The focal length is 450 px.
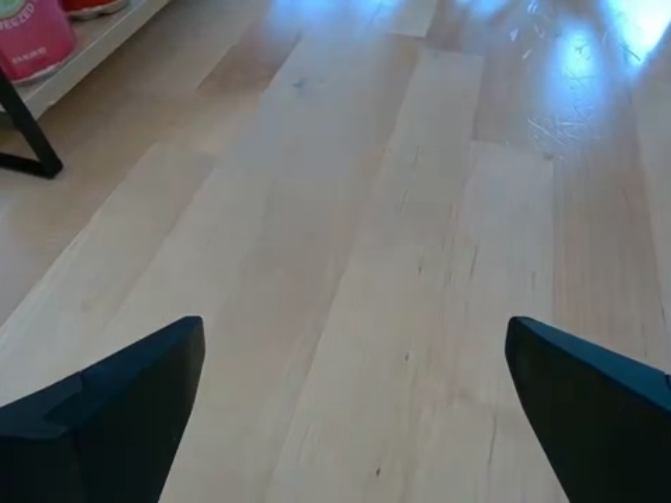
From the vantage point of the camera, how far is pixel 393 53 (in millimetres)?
339

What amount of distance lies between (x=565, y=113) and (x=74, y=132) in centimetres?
31.4

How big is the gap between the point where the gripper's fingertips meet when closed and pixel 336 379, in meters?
0.081

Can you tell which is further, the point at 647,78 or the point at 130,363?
the point at 647,78

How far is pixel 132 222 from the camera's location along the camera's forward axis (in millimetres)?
234

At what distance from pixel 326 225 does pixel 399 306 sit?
0.192ft

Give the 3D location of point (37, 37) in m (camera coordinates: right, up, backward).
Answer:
(-0.150, 0.108, -0.217)

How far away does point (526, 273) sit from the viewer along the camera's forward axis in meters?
0.218

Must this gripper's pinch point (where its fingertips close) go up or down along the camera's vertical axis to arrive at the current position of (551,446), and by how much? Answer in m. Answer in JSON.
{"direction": "down", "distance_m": 0.019}

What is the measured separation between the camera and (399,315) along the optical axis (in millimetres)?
203

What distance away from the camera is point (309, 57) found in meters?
0.335

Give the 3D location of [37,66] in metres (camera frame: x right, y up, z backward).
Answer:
(-0.155, 0.096, -0.224)

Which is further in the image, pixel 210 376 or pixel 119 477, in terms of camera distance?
pixel 210 376

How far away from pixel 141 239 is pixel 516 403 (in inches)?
7.43

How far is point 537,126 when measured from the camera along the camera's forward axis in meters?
0.287

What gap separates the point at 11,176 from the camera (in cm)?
25.5

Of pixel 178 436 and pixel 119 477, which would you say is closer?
pixel 119 477

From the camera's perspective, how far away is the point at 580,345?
3.50 inches

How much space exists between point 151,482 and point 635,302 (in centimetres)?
21.3

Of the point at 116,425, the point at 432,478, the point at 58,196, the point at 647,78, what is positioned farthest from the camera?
the point at 647,78

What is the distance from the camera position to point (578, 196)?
0.820ft

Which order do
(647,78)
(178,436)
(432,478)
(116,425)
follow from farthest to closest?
1. (647,78)
2. (432,478)
3. (178,436)
4. (116,425)

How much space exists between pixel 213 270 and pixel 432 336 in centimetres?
10.6

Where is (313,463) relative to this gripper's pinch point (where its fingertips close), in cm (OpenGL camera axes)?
(-1.2, -5.7, -5.4)

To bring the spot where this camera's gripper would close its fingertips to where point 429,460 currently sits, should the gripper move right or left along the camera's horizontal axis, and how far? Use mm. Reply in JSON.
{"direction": "right", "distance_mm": 31}

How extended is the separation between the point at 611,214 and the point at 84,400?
0.841 feet

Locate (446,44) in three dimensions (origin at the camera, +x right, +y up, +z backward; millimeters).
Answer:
(83, 157, -347)
